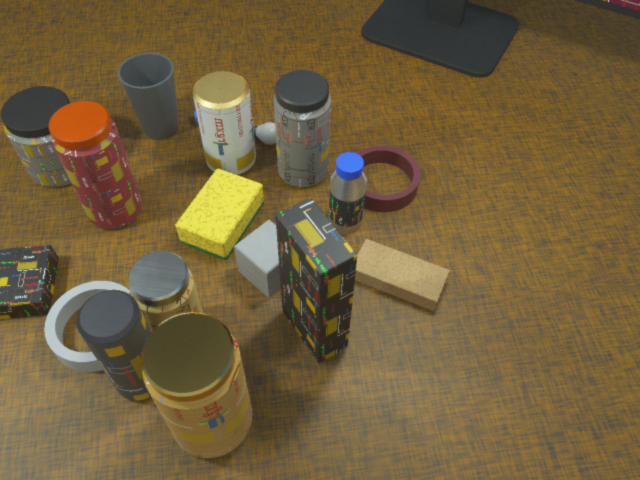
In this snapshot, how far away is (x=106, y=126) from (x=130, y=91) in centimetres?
13.9

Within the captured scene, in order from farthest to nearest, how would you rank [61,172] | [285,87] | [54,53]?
[54,53]
[61,172]
[285,87]

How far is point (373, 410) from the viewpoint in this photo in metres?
0.614

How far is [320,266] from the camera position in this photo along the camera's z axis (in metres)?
0.508

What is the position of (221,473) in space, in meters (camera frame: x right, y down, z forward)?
(-0.093, 0.220, 0.576)

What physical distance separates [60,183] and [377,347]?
0.448 meters

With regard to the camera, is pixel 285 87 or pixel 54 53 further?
pixel 54 53

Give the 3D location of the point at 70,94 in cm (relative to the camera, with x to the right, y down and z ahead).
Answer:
(-36.2, -21.1, 88.7)

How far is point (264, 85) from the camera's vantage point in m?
0.904

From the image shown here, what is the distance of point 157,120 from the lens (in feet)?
2.628

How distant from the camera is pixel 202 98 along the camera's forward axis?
2.311 ft

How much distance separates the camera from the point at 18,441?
591 millimetres

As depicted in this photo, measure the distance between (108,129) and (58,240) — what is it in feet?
0.571

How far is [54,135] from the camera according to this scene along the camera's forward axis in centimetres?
62.7

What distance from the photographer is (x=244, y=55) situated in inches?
37.21

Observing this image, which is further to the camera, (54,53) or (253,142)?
(54,53)

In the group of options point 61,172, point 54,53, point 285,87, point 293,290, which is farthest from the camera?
point 54,53

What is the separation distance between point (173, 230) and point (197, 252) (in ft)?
0.152

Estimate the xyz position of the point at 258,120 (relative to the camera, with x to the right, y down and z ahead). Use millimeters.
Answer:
(-87, -168, 860)

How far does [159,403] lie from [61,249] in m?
0.322

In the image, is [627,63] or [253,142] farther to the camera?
[627,63]

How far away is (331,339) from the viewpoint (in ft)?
2.016

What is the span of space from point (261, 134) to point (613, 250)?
18.26 inches
